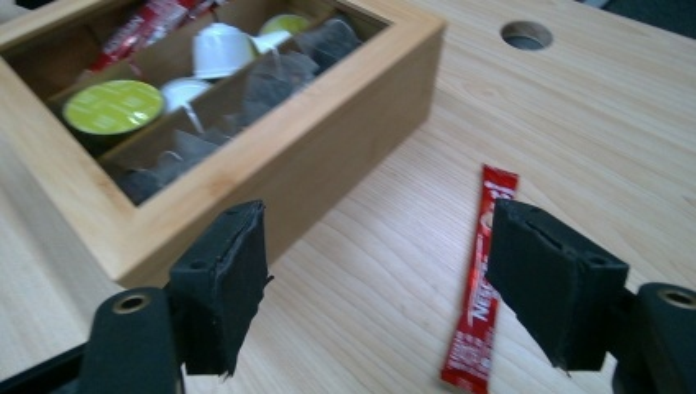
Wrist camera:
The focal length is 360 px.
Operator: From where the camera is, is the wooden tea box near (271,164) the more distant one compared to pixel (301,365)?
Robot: No.
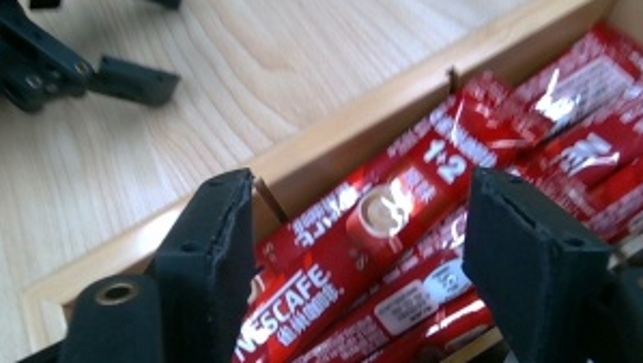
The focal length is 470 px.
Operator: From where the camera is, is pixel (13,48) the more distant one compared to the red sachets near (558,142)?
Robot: Yes.
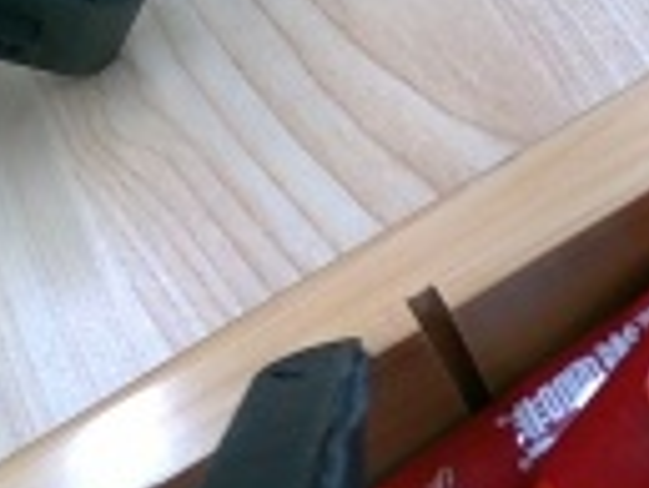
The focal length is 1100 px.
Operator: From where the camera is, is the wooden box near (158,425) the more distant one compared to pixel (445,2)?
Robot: No.
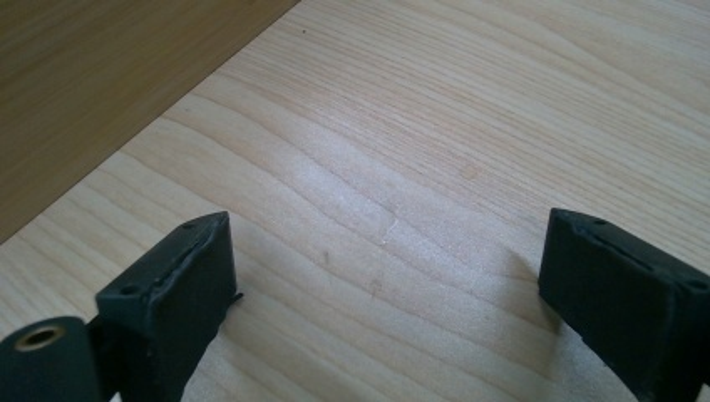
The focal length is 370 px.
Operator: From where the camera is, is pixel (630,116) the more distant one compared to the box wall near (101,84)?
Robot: Yes.
